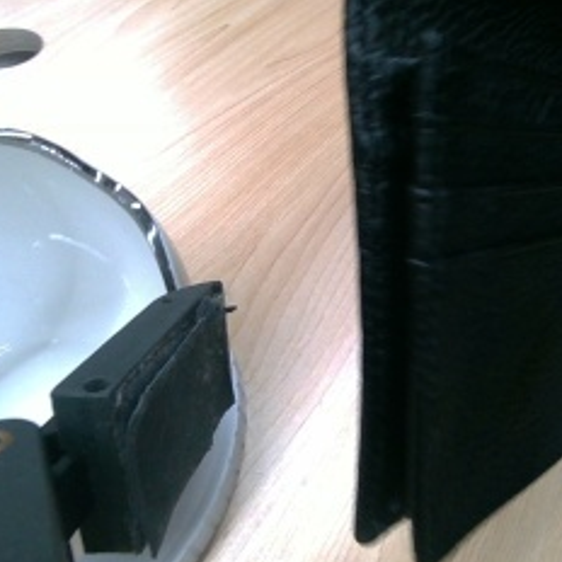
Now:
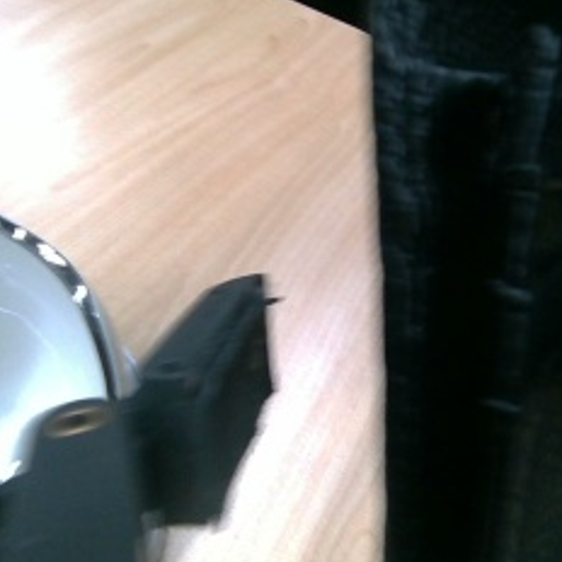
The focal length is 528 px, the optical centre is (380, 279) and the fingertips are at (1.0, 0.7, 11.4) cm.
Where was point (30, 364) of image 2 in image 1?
[117, 309]
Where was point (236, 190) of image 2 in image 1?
[308, 156]
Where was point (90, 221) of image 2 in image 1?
[173, 188]
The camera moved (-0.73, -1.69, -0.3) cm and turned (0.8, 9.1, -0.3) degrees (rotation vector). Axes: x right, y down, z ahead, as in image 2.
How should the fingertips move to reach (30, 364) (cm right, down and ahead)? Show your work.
In image 1: (117, 309)
Lens distortion: small
Corrected for the turn = (117, 309) rotated by (-0.8, -9.1, 0.3) degrees = (2, 318)
Parallax in y = 318 - 364 = -46 px
Pixels from centre = 318 - 279 = 39 px
Depth = (focal length * move down - pixels from centre * move ahead) / parallax = (528 * (-1.69) - 39 * (-0.3)) / (-46) = (-892.32 - (-11.7)) / (-46) = -880.62 / (-46) = 19.1 cm
Right of the camera = (x - centre x) * depth / focal length = (30 - 380) * 19.1 / 528 = -12.7 cm
Down from the camera = (y - centre y) * depth / focal length = (364 - 279) * 19.1 / 528 = 3.1 cm
From the fingertips = (right, down, depth) - fingertips = (-12.7, 3.1, 19.1) - (1.0, 0.7, 11.4) = (-13.7, 2.4, 7.7) cm
Between the fingers? no
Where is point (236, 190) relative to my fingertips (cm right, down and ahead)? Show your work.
In image 1: (308, 156)
Lens distortion: small
Corrected for the turn = (308, 156) rotated by (-0.8, -9.1, 0.3) degrees = (221, 159)
Parallax in y = 159 - 190 = -31 px
Pixels from centre = 159 - 279 = -120 px
Depth = (focal length * move down - pixels from centre * move ahead) / parallax = (528 * (-1.69) - (-120) * (-0.3)) / (-31) = (-892.32 - 36) / (-31) = -928.32 / (-31) = 29.9 cm
Right of the camera = (x - centre x) * depth / focal length = (236 - 380) * 29.9 / 528 = -8.2 cm
Down from the camera = (y - centre y) * depth / focal length = (190 - 279) * 29.9 / 528 = -5.0 cm
From the fingertips = (right, down, depth) - fingertips = (-8.2, -5.0, 29.9) - (1.0, 0.7, 11.4) = (-9.2, -5.7, 18.5) cm
Between the fingers? no
